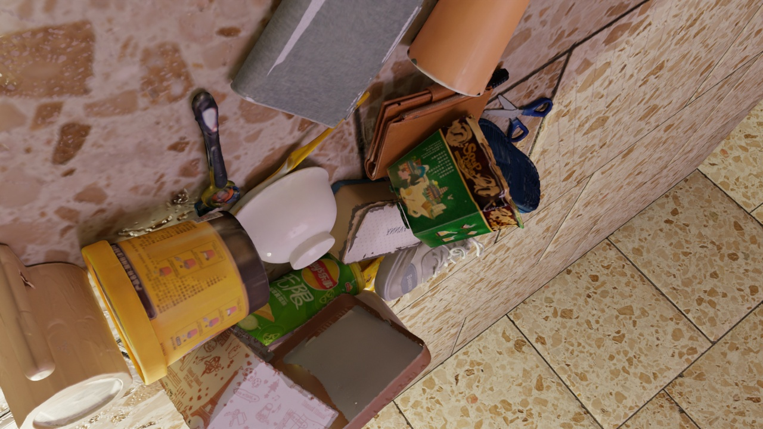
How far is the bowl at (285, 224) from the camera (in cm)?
54.4
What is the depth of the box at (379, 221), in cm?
66.6
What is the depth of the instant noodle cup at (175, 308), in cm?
45.4
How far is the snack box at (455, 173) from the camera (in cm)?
57.3
